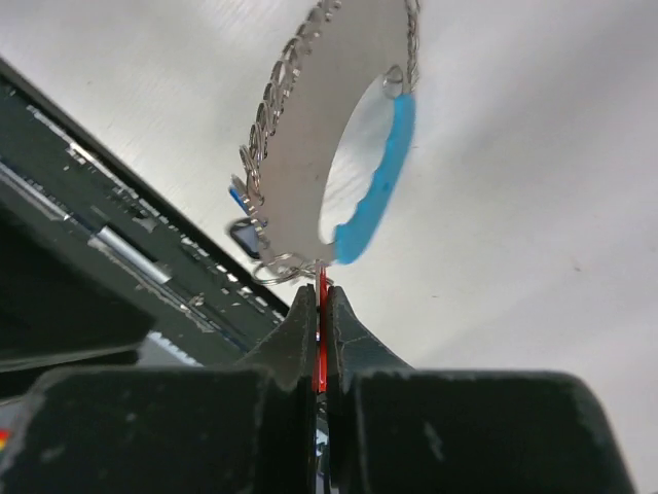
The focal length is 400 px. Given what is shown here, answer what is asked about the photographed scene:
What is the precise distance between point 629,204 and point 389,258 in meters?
0.172

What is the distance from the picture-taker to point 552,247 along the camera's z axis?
0.301 m

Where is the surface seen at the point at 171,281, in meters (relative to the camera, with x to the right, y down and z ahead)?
(-0.142, 0.030, 0.360)

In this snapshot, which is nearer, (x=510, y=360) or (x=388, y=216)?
(x=388, y=216)

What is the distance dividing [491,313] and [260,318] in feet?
0.670

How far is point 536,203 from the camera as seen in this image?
0.933ft

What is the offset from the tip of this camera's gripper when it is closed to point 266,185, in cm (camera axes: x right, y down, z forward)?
(-2.4, -4.3, 2.0)

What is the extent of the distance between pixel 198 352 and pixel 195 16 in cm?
29.6

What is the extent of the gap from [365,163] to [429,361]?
20.3 cm

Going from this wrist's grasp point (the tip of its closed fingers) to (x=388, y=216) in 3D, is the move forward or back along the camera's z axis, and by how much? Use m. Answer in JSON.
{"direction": "forward", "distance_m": 0.155}

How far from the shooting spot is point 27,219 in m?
0.342

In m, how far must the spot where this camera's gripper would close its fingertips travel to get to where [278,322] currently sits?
0.232

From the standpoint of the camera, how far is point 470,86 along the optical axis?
0.251 meters

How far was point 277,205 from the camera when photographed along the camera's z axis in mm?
175

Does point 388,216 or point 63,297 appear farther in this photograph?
point 388,216

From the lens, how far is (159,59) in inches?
10.40

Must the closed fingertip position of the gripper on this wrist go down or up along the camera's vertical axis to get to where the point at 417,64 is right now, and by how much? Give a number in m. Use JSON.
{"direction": "up", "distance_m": 0.131}

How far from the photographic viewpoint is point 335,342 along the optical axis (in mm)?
92

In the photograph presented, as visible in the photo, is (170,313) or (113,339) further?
(170,313)

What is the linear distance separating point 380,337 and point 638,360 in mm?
224

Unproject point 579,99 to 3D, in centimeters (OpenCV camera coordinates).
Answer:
(15.6, -9.3, 24.7)

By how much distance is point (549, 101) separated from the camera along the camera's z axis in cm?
25.0

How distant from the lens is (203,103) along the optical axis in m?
0.276

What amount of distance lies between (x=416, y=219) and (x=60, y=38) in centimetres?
27.5

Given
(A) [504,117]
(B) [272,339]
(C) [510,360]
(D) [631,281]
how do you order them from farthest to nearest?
1. (C) [510,360]
2. (D) [631,281]
3. (A) [504,117]
4. (B) [272,339]

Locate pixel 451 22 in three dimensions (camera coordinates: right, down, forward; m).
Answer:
(0.072, -0.133, 0.234)

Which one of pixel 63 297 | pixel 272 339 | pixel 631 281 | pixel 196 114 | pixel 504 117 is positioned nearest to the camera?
pixel 272 339
